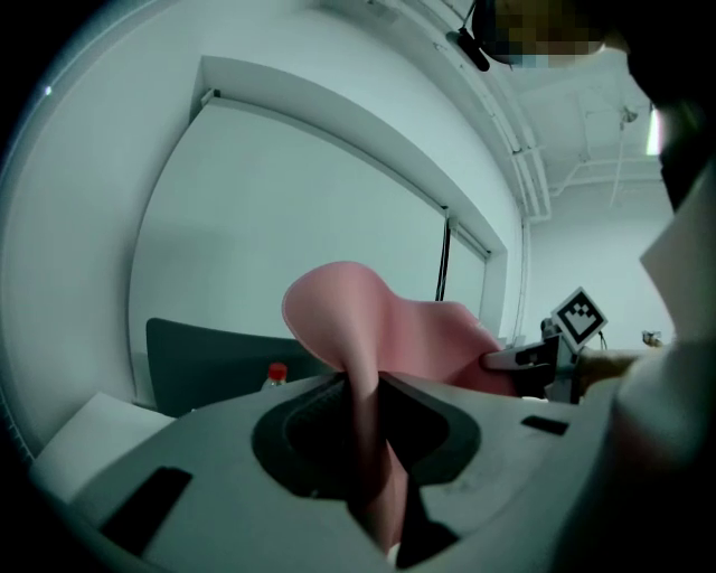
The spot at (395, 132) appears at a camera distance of 51.0 cm.
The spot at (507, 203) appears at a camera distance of 136.0 cm.
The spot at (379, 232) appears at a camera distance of 66.7 cm.
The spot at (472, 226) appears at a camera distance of 104.6 cm.
